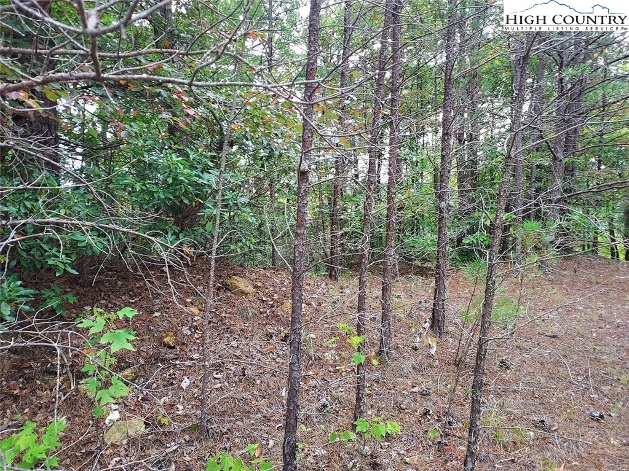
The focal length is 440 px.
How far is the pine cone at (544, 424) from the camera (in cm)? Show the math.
Edge pixels: (532, 418), (556, 429)
True size: about 17.0 cm
Size in the image = sqrt((556 - 532)^2 + (429 - 418)^2) = 26 px
Distance from the camera = focal length * true size / size in the image = 440 * 17.0 / 26 = 287.7 cm
